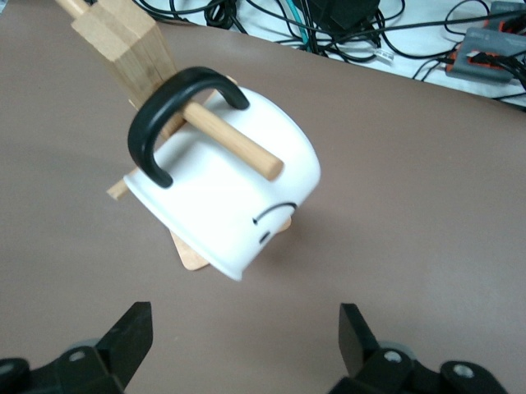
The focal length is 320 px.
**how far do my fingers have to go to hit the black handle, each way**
2.9cm to the left, 11.1cm up and 1.6cm back

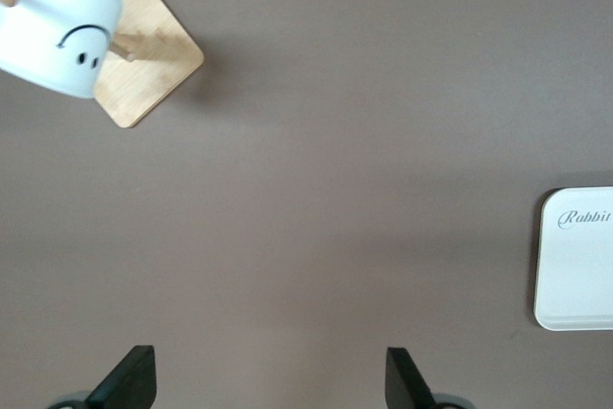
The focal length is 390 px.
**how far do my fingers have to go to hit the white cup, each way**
16.7cm to the left, 18.1cm up and 13.4cm forward

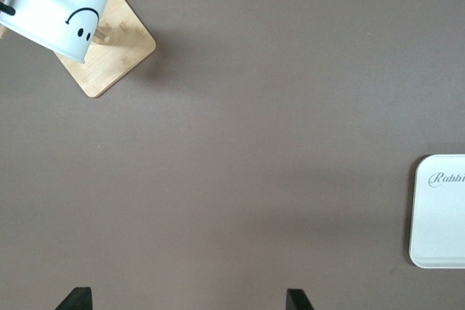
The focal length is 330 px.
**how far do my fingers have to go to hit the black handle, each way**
18.8cm to the left, 21.6cm up and 16.6cm forward

